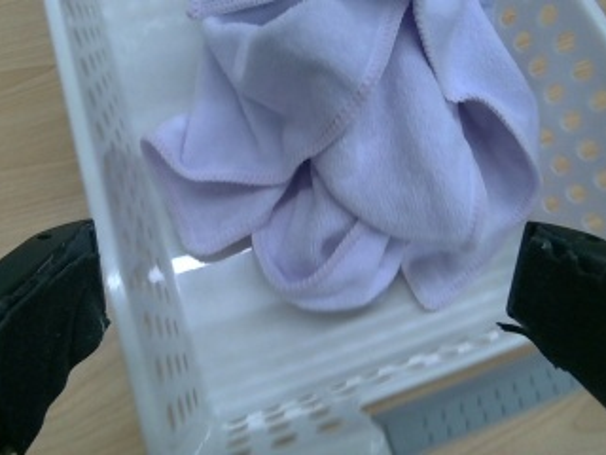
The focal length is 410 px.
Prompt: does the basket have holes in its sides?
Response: yes, lots of them

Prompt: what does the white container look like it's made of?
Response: plastic

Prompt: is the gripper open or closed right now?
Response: it's open, with its two fingers wide apart.

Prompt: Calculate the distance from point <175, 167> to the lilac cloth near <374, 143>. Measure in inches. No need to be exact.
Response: 4

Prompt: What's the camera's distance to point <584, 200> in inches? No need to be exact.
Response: 8

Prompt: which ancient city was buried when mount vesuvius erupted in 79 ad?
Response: pompeii was buried by that eruption, along with nearby towns like herculaneum.

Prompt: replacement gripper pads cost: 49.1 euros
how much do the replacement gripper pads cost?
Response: they cost 49.1 euros.

